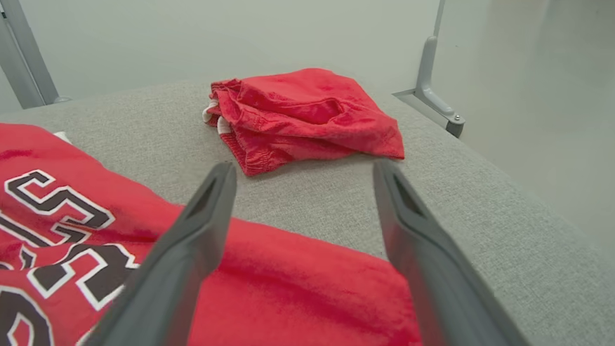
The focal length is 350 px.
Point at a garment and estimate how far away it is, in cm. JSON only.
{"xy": [293, 116], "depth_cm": 29.0}
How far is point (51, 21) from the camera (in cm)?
64.9
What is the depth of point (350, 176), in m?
0.30
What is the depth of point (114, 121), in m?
0.37
